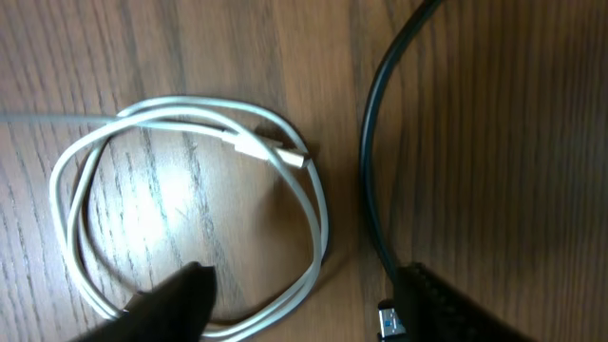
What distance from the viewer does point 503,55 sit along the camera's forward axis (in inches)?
4.91

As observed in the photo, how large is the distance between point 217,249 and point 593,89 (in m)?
0.173

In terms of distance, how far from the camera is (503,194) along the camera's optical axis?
0.134m

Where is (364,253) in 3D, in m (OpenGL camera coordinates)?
(0.025, -0.036, -0.135)

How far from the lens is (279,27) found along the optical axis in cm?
11.9

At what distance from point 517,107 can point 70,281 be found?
20.4 cm

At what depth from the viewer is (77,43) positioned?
0.382ft

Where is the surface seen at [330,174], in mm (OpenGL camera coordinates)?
(10, -1, -129)

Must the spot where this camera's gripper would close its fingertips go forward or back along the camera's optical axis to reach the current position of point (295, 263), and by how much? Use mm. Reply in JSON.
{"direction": "forward", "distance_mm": 39}

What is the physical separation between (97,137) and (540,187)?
0.612ft

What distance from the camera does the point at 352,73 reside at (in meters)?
0.123

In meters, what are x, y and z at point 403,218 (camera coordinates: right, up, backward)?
(0.042, -0.020, -0.133)

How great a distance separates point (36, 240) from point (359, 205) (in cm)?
13.6

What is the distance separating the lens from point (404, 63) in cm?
12.3

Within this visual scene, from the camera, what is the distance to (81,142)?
12.1 cm

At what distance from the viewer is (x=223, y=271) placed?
0.133 m

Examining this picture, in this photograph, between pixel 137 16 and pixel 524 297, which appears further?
pixel 524 297

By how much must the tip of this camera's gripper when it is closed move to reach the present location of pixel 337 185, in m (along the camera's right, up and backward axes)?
(0.014, 0.028, -0.035)

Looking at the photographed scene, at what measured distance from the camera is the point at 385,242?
135mm

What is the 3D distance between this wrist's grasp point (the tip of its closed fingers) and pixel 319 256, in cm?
4.0

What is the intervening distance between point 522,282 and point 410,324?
0.303 ft

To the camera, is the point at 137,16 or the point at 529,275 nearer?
the point at 137,16

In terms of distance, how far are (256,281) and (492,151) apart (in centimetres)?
11.6

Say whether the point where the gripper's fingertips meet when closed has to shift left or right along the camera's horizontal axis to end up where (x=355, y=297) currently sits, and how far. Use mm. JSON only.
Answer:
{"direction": "right", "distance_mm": 23}
